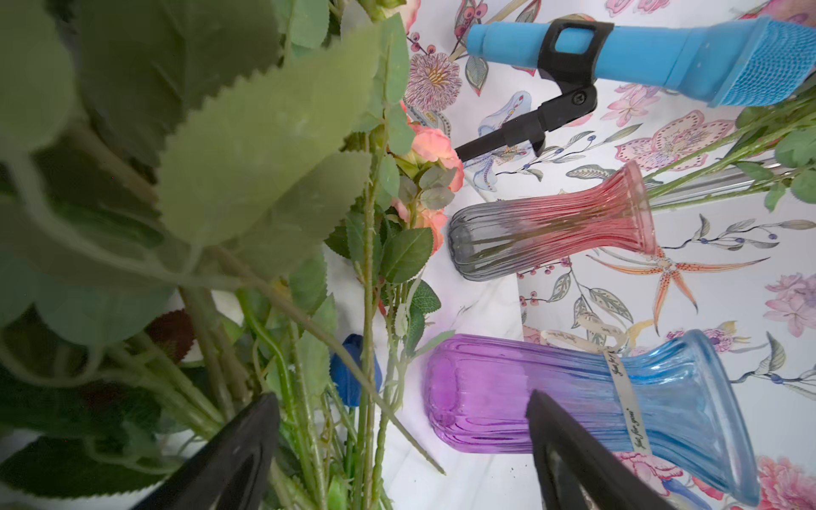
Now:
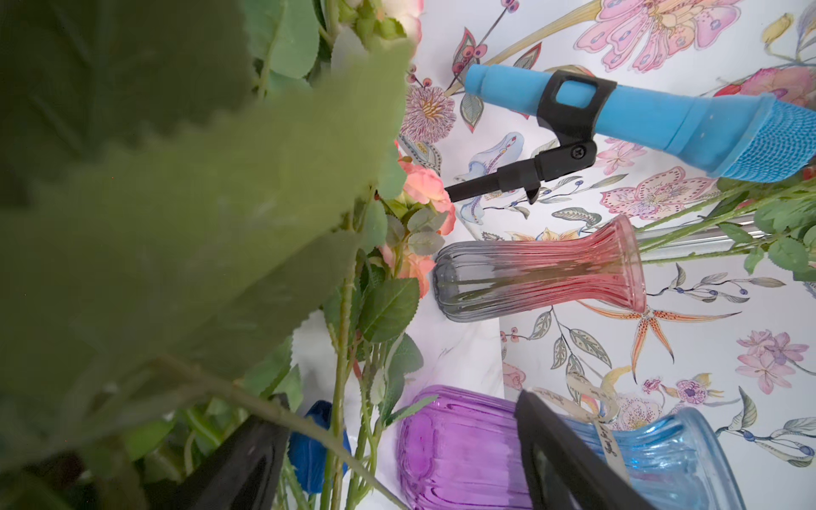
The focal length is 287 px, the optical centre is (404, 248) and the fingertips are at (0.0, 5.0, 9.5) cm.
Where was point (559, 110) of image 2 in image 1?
[559, 59]
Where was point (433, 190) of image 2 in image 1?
[441, 148]
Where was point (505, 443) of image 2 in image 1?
[523, 373]
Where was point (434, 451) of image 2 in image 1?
[457, 385]
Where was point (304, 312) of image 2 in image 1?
[333, 219]
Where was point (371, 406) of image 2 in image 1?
[396, 339]
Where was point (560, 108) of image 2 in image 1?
[559, 57]
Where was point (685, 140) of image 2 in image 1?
[682, 72]
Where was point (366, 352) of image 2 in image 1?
[389, 295]
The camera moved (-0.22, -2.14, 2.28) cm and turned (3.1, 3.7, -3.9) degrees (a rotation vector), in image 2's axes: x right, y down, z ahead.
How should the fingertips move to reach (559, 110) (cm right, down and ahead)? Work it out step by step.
Same point in image 1: (559, 59)
Lens distortion: small
Without the rotation = (559, 59) rotated by (-3.1, -3.7, 3.9) degrees = (542, 96)
Parallax in x = 542 - 559 = -17 px
Pixels from centre = 542 - 404 = 138 px
Depth = (focal length * move right - pixels from centre * move ahead) / parallax = (287 * (-0.22) - 138 * 2.28) / (-17) = (-63.14 - 314.64) / (-17) = -377.78 / (-17) = 22.2 cm
Right of the camera ~ 12.1 cm
Down from the camera ~ -10.0 cm
From the fingertips = (right, down, depth) - fingertips = (12.1, -10.0, 22.2) - (0.0, 5.0, 9.5) = (12.1, -15.0, 12.7) cm
Would closing now pinch that exact spot? no
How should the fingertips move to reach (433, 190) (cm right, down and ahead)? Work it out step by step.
Same point in image 1: (441, 148)
Lens distortion: small, but non-square pixels can throw off triangulation
Depth by eye ~ 22.4 cm
Right of the camera ~ 2.3 cm
Down from the camera ~ -4.3 cm
From the fingertips = (right, down, depth) - fingertips = (2.3, -4.3, 22.4) - (0.0, 5.0, 9.5) = (2.3, -9.3, 12.9) cm
Would closing now pinch that exact spot? no
